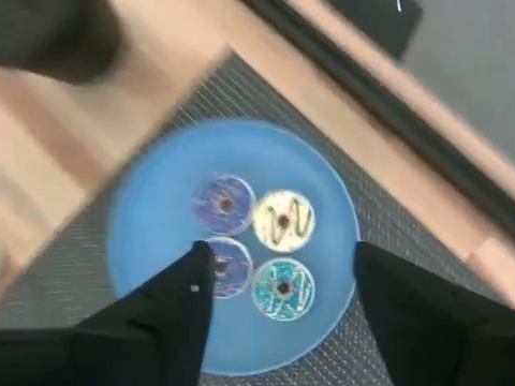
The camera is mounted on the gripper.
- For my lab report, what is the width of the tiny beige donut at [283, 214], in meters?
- Roughly 0.05 m
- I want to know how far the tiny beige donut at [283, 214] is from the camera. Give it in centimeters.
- Roughly 28 cm
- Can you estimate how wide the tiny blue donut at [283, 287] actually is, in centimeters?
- Roughly 5 cm
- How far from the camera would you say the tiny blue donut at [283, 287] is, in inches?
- Roughly 11 in
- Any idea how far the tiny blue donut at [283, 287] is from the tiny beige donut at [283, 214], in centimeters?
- Roughly 6 cm
